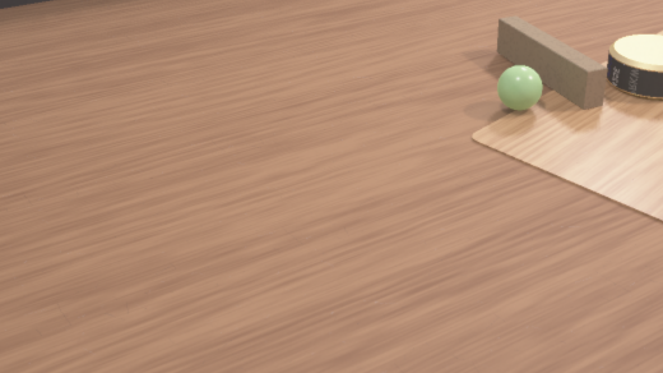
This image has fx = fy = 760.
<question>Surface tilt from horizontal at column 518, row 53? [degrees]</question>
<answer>90</answer>
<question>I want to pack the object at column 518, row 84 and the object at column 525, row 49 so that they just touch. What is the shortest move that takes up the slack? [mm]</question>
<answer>30</answer>
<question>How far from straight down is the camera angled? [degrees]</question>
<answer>58</answer>
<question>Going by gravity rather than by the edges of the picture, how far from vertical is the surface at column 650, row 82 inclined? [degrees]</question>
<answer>0</answer>
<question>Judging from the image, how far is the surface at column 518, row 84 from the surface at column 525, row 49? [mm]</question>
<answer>102</answer>
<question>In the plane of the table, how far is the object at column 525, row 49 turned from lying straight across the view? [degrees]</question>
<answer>70</answer>
